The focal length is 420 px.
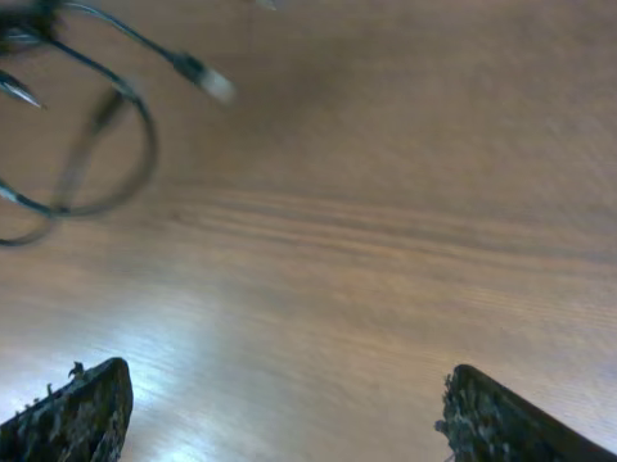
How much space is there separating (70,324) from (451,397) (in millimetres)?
463

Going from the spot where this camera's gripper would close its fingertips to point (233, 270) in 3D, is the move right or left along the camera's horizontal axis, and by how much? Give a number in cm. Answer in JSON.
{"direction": "left", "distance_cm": 6.2}

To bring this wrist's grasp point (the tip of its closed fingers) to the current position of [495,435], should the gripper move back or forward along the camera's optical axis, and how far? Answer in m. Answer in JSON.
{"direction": "back", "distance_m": 0.019}

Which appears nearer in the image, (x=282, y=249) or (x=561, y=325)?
(x=561, y=325)

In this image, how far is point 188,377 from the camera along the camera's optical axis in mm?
375

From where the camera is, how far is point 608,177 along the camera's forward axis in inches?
9.97

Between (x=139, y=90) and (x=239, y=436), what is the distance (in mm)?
348

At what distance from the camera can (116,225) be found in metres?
0.424

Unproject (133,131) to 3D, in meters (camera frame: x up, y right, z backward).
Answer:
(0.103, -0.181, -0.422)

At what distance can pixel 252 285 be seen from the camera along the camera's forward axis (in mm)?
352

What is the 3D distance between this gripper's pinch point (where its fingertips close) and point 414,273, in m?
0.217

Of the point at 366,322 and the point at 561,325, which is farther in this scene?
the point at 366,322

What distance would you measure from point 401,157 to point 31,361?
0.472 m

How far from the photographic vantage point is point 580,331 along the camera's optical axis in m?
0.255

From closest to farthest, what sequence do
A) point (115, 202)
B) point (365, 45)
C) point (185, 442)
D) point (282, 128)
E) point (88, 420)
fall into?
point (88, 420)
point (365, 45)
point (282, 128)
point (185, 442)
point (115, 202)

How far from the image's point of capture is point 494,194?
0.279m

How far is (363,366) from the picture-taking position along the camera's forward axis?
1.013 feet

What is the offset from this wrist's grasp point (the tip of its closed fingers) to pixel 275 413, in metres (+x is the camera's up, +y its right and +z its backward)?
(-0.114, -0.023, -0.242)

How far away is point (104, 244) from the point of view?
43.0 cm

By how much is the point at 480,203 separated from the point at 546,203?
39 mm

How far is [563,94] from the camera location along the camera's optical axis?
0.266 meters

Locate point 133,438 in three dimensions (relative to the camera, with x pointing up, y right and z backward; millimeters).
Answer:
(-204, -172, -400)

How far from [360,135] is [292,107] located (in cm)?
6.6

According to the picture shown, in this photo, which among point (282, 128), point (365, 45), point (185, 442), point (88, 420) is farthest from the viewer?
point (185, 442)

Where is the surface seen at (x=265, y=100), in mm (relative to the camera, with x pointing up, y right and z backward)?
(112, -37, -357)

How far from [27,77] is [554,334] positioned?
2.024 ft

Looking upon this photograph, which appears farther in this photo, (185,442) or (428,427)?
(185,442)
